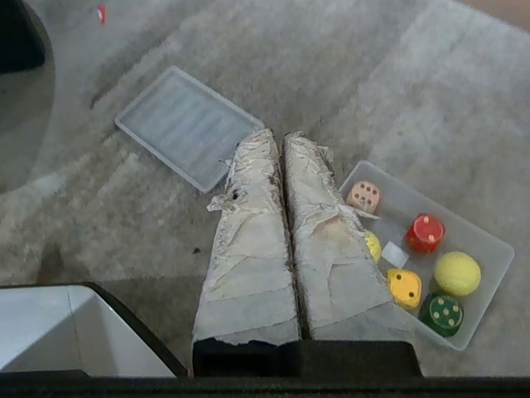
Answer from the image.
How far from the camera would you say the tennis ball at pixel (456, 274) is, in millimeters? About 610 millimeters.
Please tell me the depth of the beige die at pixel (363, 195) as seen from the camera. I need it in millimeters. About 684 millimeters.
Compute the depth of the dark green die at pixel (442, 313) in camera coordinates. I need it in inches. About 23.3 inches.
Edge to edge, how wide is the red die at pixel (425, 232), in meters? About 0.050 meters.
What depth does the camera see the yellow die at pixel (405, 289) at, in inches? About 24.0 inches.
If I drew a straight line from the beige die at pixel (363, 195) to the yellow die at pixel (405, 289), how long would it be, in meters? About 0.159 meters.
